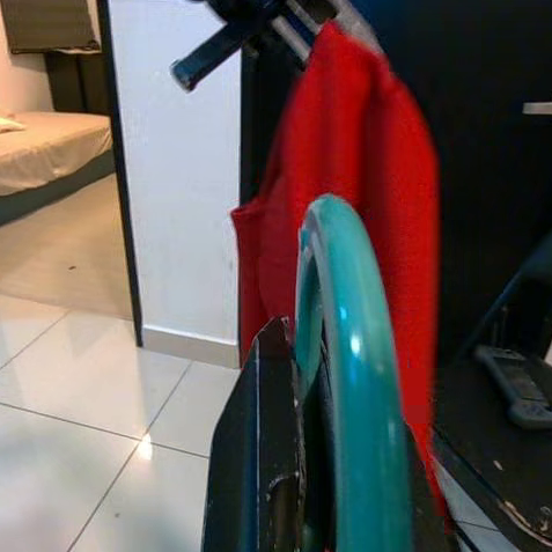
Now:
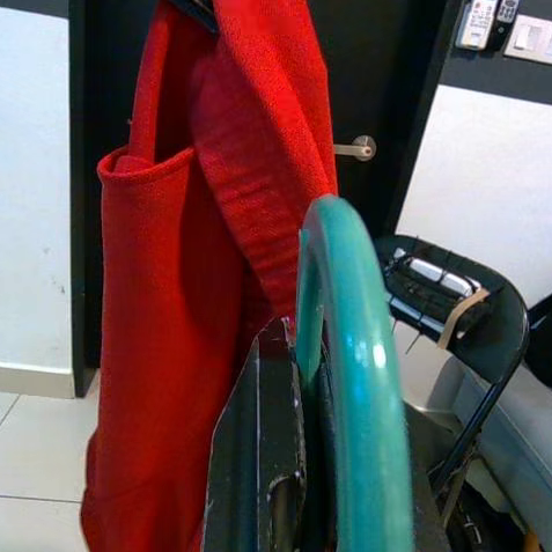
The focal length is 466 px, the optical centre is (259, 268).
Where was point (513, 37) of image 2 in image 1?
out of view
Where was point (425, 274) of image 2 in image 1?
out of view
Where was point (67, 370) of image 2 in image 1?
[233, 342]
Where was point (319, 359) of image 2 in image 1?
on the gripper
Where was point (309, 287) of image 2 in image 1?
on the gripper
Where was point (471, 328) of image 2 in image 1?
out of view
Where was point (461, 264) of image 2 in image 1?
out of view
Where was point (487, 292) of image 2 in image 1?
out of view
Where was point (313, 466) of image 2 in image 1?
on the gripper
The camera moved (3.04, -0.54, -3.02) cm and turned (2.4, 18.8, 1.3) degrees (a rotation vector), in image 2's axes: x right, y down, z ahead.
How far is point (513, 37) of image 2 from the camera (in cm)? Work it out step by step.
Same point in image 1: out of view, so can't triangulate
Depth by eye ~ 103.6 cm
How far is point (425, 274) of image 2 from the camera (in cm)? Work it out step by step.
Same point in image 1: out of view, so can't triangulate
Depth by eye ~ 91.5 cm
